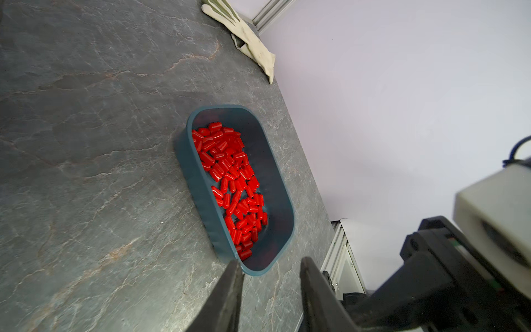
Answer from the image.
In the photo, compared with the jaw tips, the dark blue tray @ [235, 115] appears higher.
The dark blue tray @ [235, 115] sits 11.3 in from the gripper's fingertips.
